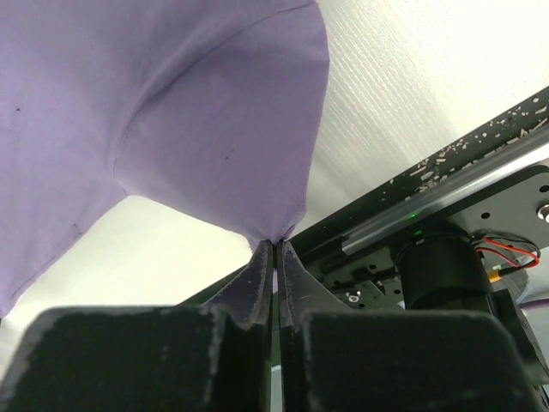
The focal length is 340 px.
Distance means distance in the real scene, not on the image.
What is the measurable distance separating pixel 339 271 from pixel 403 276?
0.229ft

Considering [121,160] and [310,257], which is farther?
[310,257]

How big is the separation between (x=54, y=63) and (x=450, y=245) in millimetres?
333

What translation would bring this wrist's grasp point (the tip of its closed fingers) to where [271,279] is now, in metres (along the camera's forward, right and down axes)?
(-0.049, 0.001, 0.006)

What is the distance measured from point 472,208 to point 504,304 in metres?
0.09

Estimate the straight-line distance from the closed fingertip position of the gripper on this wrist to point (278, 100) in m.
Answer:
0.12

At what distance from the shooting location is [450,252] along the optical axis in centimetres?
25.0

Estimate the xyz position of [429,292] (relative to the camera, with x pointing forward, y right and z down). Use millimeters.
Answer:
(237, 110, 64)

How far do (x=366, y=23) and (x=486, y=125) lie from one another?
0.12 metres

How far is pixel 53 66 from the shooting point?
26.4cm

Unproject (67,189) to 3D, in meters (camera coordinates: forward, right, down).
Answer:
(0.337, -0.203, -0.012)

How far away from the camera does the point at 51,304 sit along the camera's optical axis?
481 mm

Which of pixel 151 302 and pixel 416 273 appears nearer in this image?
pixel 416 273

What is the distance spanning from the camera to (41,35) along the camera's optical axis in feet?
0.83

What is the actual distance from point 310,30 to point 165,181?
0.513 feet

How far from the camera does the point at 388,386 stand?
0.101 ft

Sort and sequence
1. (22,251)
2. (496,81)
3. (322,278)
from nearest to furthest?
(496,81) → (322,278) → (22,251)

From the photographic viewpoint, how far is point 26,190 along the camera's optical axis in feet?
1.15

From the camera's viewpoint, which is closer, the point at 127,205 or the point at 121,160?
the point at 121,160

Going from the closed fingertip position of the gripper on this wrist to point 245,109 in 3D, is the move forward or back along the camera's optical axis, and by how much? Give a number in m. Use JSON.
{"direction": "forward", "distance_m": 0.090}

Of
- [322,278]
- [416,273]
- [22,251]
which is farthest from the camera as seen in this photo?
[22,251]

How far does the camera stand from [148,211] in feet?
1.12

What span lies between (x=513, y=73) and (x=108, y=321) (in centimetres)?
26.1

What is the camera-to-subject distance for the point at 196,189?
0.26 m

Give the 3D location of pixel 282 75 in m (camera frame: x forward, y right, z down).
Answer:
(0.226, 0.006, -0.084)

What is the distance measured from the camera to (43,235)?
38.9 cm

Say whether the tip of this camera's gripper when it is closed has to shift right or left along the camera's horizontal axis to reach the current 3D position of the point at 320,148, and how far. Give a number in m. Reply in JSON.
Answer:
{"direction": "right", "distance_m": 0.038}
